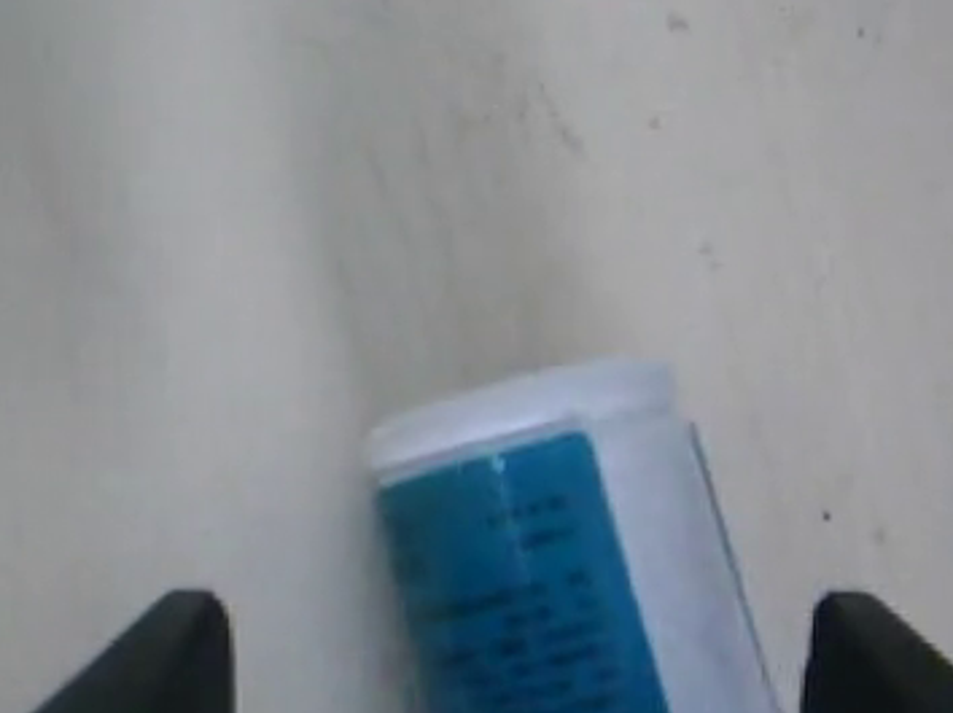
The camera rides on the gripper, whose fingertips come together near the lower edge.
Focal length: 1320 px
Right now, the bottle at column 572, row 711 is 0.9 centimetres from the gripper tips.
